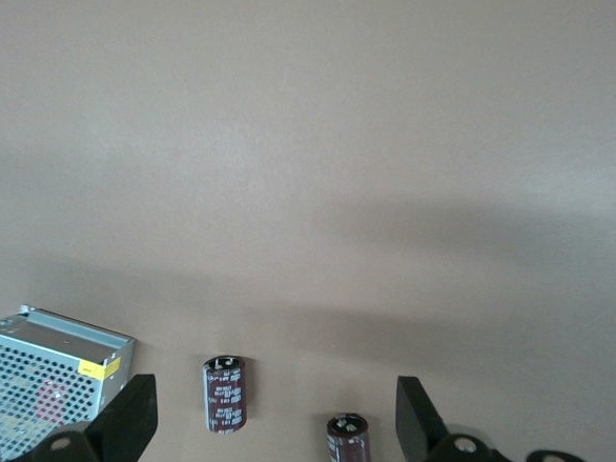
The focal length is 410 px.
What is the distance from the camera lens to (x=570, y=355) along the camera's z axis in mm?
277

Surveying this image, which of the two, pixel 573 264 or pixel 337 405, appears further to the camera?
pixel 337 405

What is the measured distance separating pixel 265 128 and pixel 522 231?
187 mm

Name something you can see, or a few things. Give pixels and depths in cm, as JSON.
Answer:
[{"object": "perforated metal box", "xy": [37, 369], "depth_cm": 28.0}]

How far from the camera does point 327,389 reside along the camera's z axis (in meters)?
0.297

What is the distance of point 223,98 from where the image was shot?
28.4 centimetres

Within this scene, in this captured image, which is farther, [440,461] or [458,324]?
[458,324]

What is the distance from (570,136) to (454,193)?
3.12 inches

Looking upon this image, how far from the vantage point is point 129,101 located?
291 mm

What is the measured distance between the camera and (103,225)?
30.2 cm

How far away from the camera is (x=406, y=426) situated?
134 millimetres

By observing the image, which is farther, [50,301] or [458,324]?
[50,301]

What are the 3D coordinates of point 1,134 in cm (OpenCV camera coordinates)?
(-23.1, -7.3, 30.3)

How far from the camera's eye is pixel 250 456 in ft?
1.015

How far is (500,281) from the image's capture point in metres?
0.277

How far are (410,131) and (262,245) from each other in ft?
0.420

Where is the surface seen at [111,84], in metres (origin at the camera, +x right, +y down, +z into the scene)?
(-0.141, -0.105, 0.291)

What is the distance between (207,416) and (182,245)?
123 mm
